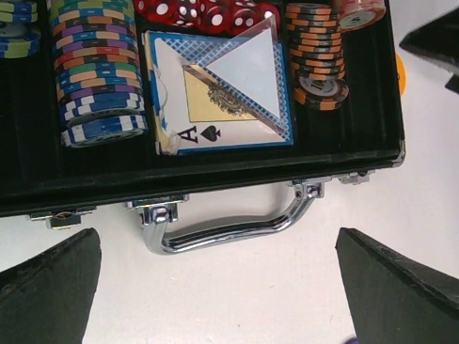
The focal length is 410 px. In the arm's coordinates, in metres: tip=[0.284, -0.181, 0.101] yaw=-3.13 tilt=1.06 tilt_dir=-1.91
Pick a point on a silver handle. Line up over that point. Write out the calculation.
Silver handle: pixel (227, 230)
Going straight down, the gripper lands at: (132, 231)
Offset right in the picture: about 0.060 m
Offset up in the picture: about 0.000 m
Picture right, in the arm's axes = (cos(yaw), sin(yaw)) = (cos(-3.13), sin(-3.13)) = (-1.000, -0.012)
Picture up, in the arm's axes = (-sin(yaw), cos(yaw)) = (0.012, -1.000)
Move = offset right * picture right + offset up * picture up = 0.060 * (-1.000, -0.012) + 0.000 * (0.012, -1.000) = (-0.060, -0.001) m
Target = tip + move = (0.284, -0.181) + (-0.060, -0.001) = (0.224, -0.182) m
Length of the move = sqrt((-0.060)^2 + (-0.001)^2) = 0.060 m
Already lined up (within 0.02 m)? 0.060 >= 0.02, so no
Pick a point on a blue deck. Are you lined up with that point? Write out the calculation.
Blue deck: pixel (222, 94)
Going straight down, the gripper lands at: (132, 231)
Offset right in the picture: about 0.040 m
Offset up in the picture: about 0.078 m
Picture right, in the arm's axes = (cos(yaw), sin(yaw)) = (cos(-3.13), sin(-3.13)) = (-1.000, -0.012)
Picture up, in the arm's axes = (-sin(yaw), cos(yaw)) = (0.012, -1.000)
Move = offset right * picture right + offset up * picture up = 0.040 * (-1.000, -0.012) + 0.078 * (0.012, -1.000) = (-0.039, -0.078) m
Target = tip + move = (0.284, -0.181) + (-0.039, -0.078) = (0.245, -0.259) m
Length of the move = sqrt((-0.039)^2 + (-0.078)^2) = 0.087 m
Lined up (within 0.02 m)? 0.087 >= 0.02, so no
